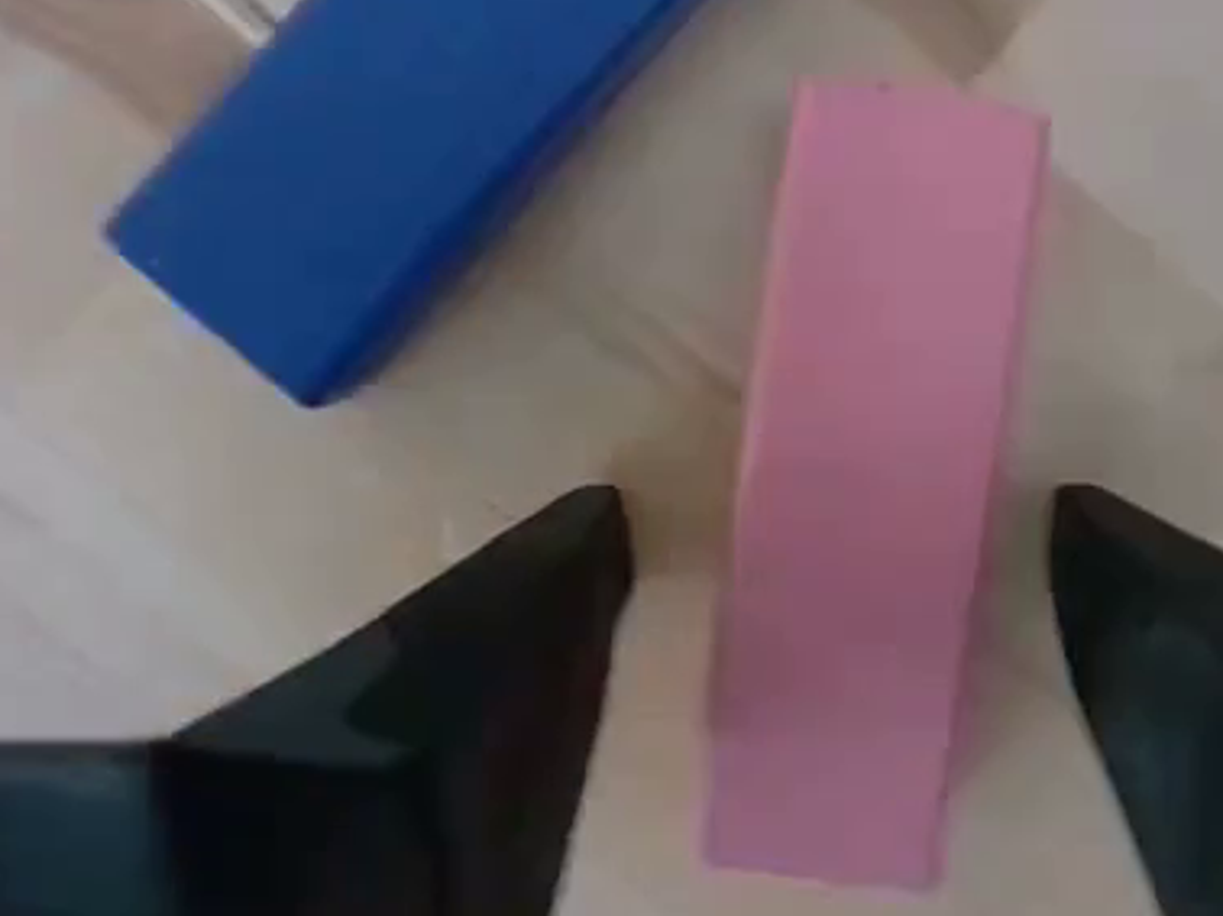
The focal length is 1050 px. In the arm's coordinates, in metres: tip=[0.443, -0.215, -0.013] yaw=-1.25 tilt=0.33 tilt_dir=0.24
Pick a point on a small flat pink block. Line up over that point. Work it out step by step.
Small flat pink block: at (875, 464)
Going straight down, the gripper lands at: (844, 537)
Error right in the image ≈ 0.000 m
Error up in the image ≈ 0.009 m
Image right, in the arm's axes = (cos(yaw), sin(yaw)) = (cos(-1.25), sin(-1.25)) = (0.315, -0.949)
Image up, in the arm's axes = (-sin(yaw), cos(yaw)) = (0.949, 0.315)
Move = error right × image right + error up × image up = 0.000 × (0.315, -0.949) + 0.009 × (0.949, 0.315) = (0.009, 0.003) m
Target = tip + move = (0.443, -0.215) + (0.009, 0.003) = (0.452, -0.212) m
Distance to move = √(0.009² + 0.003²) = 0.009 m
Lined up before the move (within 0.02 m)? 0.009 < 0.02, so yes
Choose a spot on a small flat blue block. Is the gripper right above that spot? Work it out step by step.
Small flat blue block: at (483, 56)
Going straight down, the gripper lands at: (844, 537)
Error right in the image ≈ -0.033 m
Error up in the image ≈ 0.045 m
Image right, in the arm's axes = (cos(yaw), sin(yaw)) = (cos(-1.25), sin(-1.25)) = (0.315, -0.949)
Image up, in the arm's axes = (-sin(yaw), cos(yaw)) = (0.949, 0.315)
Move = error right × image right + error up × image up = -0.033 × (0.315, -0.949) + 0.045 × (0.949, 0.315) = (0.032, 0.045) m
Target = tip + move = (0.443, -0.215) + (0.032, 0.045) = (0.475, -0.170) m
Distance to move = √(0.032² + 0.045²) = 0.055 m
Lined up (within 0.02 m)? 0.055 ≥ 0.02, so no
